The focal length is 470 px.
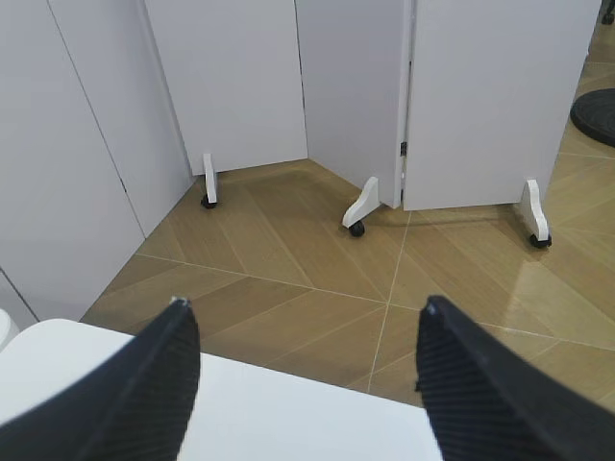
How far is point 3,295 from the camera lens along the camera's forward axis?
3.187ft

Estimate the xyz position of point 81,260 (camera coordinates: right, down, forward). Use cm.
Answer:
(-56.8, 12.2, 118.1)

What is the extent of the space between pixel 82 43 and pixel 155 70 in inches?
11.92

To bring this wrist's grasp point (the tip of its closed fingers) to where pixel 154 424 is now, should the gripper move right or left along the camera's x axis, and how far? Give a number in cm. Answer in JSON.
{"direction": "left", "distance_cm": 2.8}

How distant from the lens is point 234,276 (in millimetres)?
1300

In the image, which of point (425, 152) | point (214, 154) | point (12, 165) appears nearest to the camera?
point (12, 165)

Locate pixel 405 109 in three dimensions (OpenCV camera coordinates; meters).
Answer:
(0.240, -0.257, 1.178)

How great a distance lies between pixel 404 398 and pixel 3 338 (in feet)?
2.67

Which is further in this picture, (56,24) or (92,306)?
(92,306)

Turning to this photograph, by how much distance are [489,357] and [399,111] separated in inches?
44.76

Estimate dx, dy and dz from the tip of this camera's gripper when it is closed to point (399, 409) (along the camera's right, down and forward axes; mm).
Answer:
(54, 92, 161)

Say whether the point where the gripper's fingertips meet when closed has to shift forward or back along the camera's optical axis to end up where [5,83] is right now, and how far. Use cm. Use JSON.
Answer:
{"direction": "forward", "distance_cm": 78.9}

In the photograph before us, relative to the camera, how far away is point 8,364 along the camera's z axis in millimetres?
336

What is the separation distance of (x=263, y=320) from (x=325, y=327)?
0.508ft

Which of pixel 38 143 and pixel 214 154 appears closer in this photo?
pixel 38 143

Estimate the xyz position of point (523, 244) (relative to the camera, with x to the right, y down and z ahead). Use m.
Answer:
(0.590, 0.090, 1.311)

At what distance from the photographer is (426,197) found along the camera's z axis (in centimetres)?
135.9

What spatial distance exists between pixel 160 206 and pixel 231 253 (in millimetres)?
317

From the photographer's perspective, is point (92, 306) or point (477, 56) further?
point (92, 306)

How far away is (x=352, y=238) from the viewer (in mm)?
1380

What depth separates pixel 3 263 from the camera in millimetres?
958

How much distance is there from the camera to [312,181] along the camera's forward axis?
161.1 cm

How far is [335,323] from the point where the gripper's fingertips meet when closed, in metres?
1.06

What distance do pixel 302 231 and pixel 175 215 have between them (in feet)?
1.41

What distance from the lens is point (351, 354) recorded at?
107.5 cm

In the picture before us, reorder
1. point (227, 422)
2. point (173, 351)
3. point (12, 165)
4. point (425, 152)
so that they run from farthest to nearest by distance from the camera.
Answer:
point (425, 152)
point (12, 165)
point (227, 422)
point (173, 351)

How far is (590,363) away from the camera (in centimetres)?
102.2
